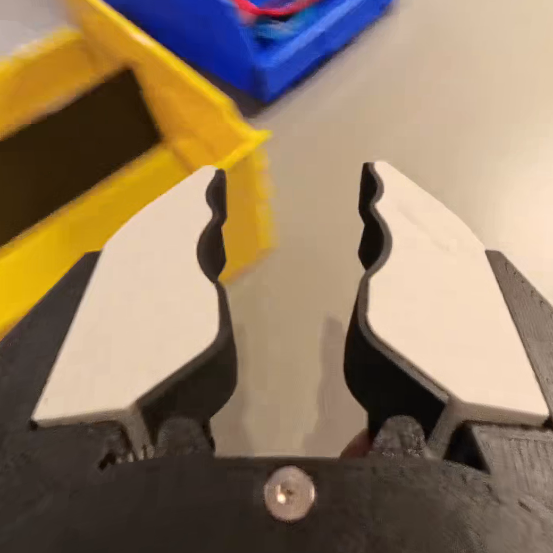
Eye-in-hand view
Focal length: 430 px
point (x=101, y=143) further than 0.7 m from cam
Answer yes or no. No.
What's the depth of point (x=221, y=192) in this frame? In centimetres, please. 11.7 cm.
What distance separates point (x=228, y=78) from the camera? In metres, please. 0.349 m.
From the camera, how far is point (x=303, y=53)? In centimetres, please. 31.2 cm.
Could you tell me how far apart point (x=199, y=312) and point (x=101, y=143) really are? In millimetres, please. 275 mm.
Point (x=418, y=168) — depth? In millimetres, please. 291 mm.
